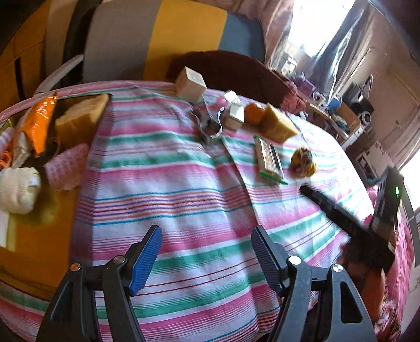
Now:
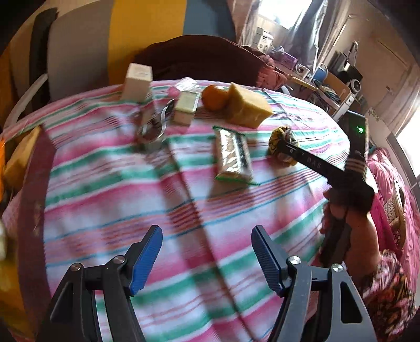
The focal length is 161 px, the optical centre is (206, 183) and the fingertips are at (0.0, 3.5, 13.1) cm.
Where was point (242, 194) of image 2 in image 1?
[275, 189]
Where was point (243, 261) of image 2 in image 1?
[277, 236]
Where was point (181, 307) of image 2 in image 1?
[232, 268]
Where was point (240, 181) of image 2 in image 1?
[275, 179]
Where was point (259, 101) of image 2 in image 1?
[288, 123]
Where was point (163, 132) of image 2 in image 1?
[220, 132]
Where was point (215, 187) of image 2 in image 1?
[257, 180]
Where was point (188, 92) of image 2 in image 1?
[235, 105]
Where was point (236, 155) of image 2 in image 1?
[272, 160]
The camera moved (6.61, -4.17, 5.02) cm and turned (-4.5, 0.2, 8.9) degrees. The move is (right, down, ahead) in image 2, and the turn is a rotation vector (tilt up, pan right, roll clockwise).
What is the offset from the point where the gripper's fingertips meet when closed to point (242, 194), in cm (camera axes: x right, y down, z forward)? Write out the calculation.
Same point in image 1: (275, 189)
Lens distortion: too large to triangulate
Depth by eye ≈ 20.3 cm
Right of the camera = (x − centre x) × depth / focal length = (242 − 206) × 20.3 / 161 = 4.5 cm
Down from the camera = (y − centre y) × depth / focal length = (194 − 183) × 20.3 / 161 = 1.4 cm
Offset = (right, down, depth) − fingertips = (4.5, 1.4, 20.3) − (0.0, 3.5, 13.1) = (4.5, -2.1, 7.2) cm
Between the fingers? no
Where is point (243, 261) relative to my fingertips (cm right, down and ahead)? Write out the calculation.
Same point in image 1: (277, 236)
Lens distortion: significant, but it mostly cancels in the depth
Without the rotation = (277, 236) rotated by (4.5, -0.2, -8.9) degrees = (281, 211)
Parallax in y = 211 − 261 = -50 px
Pixels from centre = 211 − 183 = 28 px
Depth = (focal length × move down − pixels from centre × move ahead) / parallax = (161 × (-4.17) − 28 × 5.02) / (-50) = (-671.37 − 140.56) / (-50) = -811.93 / (-50) = 16.2 cm
Right of the camera ≈ 4.1 cm
Down from the camera ≈ 8.7 cm
Offset = (right, down, depth) − fingertips = (4.1, 8.7, 16.2) − (0.0, 3.5, 13.1) = (4.1, 5.2, 3.1) cm
Between the fingers? no
